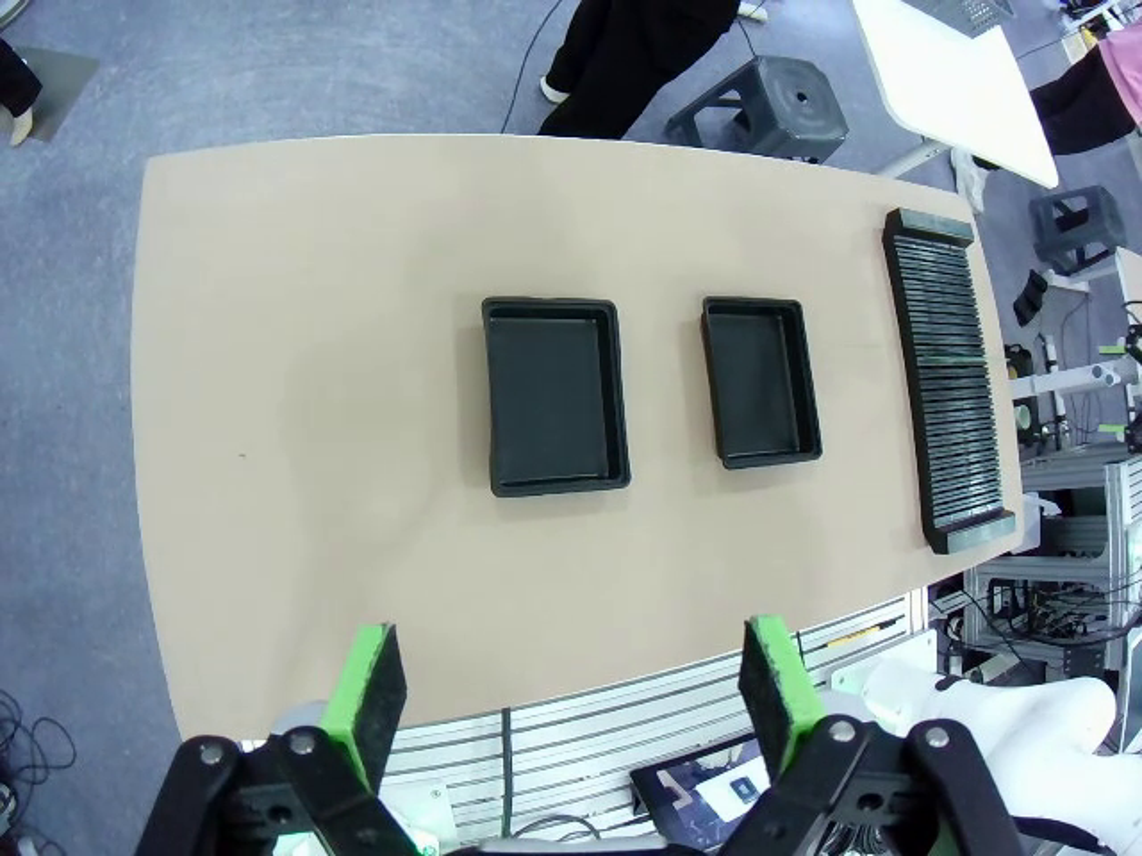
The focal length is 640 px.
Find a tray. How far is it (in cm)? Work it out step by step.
Position in the image: (554, 348)
Endpoints: (492, 398), (622, 391)
Size in pixels = sqrt((622 - 492)**2 + (398 - 391)**2) = 130 px
Physical size ~ 13.0 cm
Distance from the camera = focal length * physical size / size in pixels = 640 * 13.0 / 130 = 64.0 cm
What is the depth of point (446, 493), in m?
0.604
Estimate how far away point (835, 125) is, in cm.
143.3
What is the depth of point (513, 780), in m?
0.728
